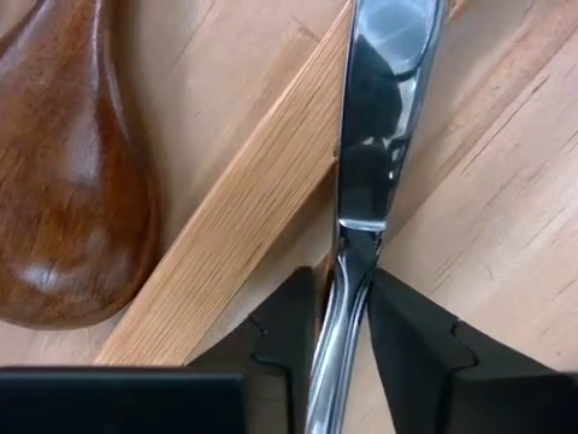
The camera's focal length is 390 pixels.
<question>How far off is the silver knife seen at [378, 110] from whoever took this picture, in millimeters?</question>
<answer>69</answer>
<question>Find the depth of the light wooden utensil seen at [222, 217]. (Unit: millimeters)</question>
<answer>72</answer>
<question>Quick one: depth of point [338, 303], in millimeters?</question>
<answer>81</answer>
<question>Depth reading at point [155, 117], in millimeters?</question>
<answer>70</answer>
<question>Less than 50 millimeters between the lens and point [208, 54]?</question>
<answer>No</answer>
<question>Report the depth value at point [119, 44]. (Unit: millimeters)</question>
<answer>66</answer>
